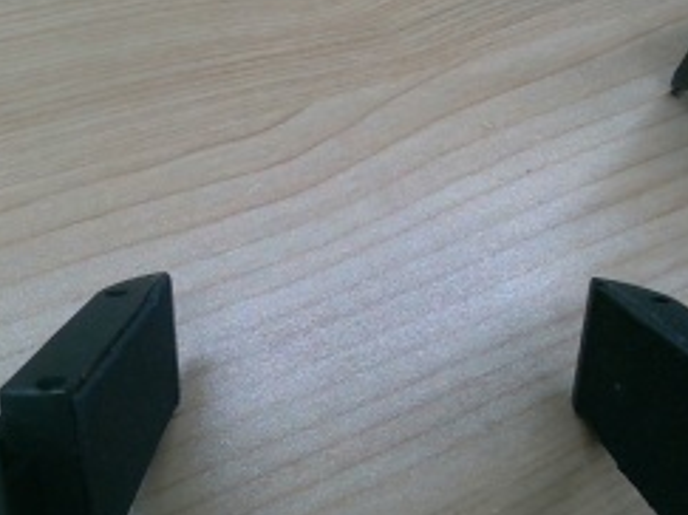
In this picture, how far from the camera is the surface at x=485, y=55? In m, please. It's about 0.15 meters away.
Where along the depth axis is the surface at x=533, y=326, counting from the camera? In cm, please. It's about 12 centimeters away.
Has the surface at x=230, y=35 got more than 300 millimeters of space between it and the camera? no
